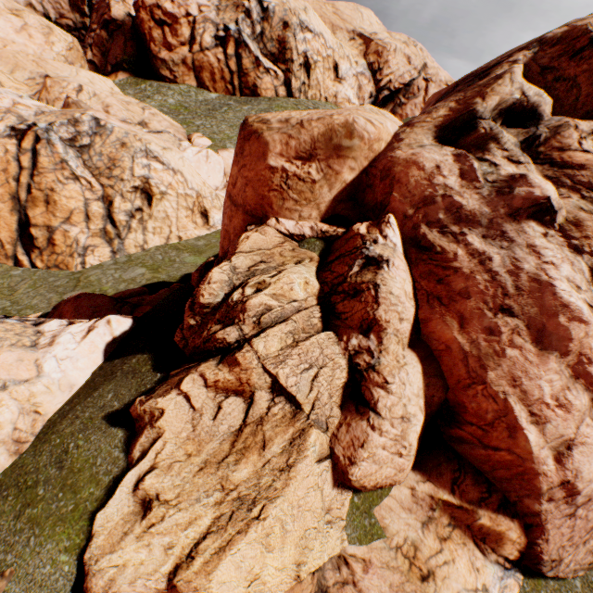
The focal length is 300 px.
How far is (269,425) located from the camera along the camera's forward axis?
5.60m

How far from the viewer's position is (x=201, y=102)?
46562 mm

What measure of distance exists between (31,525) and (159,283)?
12.9 metres

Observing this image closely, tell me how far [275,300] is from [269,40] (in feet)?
198

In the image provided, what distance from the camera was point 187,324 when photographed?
256 inches

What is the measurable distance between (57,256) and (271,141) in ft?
53.7

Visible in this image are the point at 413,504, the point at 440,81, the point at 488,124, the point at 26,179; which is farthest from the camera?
the point at 440,81

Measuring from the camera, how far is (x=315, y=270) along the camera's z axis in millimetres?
6957

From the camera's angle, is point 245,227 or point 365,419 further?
point 245,227

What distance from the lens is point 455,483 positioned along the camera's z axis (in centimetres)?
549

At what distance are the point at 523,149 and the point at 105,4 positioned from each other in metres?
72.6

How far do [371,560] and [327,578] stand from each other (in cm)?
80

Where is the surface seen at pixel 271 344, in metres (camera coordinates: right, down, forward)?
(-0.49, 0.92, 5.73)

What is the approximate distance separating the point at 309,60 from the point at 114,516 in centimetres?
6519

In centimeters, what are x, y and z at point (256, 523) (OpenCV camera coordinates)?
(-63, 358, 467)

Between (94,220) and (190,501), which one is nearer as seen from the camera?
(190,501)

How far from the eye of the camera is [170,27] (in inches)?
1847

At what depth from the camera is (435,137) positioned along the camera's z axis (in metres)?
7.02

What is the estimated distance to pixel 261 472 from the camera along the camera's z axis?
16.9ft

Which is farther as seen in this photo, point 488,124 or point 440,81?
point 440,81

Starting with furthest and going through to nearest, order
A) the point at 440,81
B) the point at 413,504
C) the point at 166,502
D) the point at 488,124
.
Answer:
the point at 440,81
the point at 488,124
the point at 413,504
the point at 166,502

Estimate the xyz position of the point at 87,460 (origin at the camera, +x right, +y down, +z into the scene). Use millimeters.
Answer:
(-3873, 3049, 5496)

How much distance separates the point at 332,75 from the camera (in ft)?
192
